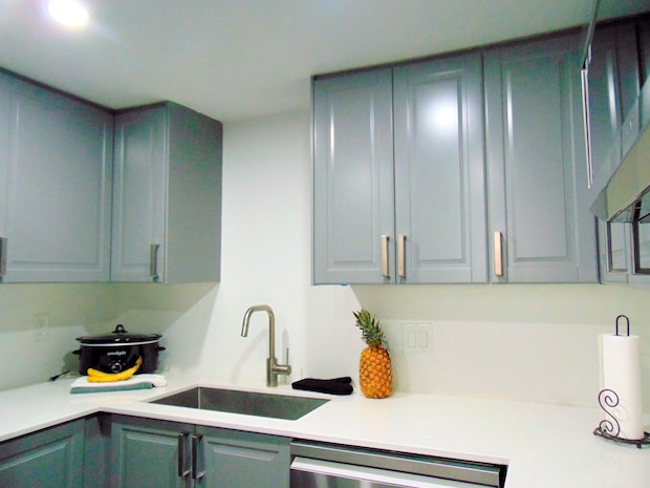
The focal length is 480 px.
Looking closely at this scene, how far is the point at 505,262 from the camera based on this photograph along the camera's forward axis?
69.9 inches

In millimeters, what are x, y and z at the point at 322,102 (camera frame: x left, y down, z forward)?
(11, -618, 2111)

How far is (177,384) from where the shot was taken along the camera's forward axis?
7.94ft

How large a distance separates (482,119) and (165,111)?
4.95 feet

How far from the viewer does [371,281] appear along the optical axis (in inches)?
78.0

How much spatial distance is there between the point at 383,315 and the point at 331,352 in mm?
322

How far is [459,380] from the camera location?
2.09 meters

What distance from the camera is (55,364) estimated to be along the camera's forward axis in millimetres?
2563

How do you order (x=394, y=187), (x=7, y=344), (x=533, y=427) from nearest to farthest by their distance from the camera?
(x=533, y=427), (x=394, y=187), (x=7, y=344)

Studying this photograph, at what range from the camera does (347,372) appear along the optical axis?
2.31 meters

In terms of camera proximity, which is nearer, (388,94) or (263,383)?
(388,94)

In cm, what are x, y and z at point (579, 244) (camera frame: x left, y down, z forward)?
(-88, 0, 168)

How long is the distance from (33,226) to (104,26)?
0.96 m

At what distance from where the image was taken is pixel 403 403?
2.00m

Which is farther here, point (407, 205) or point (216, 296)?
point (216, 296)

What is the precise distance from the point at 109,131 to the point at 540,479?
243 cm

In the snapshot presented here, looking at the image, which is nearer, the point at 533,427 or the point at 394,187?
the point at 533,427

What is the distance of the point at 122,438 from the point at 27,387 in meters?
0.73

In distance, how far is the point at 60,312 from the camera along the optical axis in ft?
8.62

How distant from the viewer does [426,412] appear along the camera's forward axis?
1859mm

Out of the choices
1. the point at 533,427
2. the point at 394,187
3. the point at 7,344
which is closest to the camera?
the point at 533,427

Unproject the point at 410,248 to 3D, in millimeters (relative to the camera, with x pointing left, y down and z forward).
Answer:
(-340, 17, 1923)

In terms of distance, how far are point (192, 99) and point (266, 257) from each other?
0.87 metres
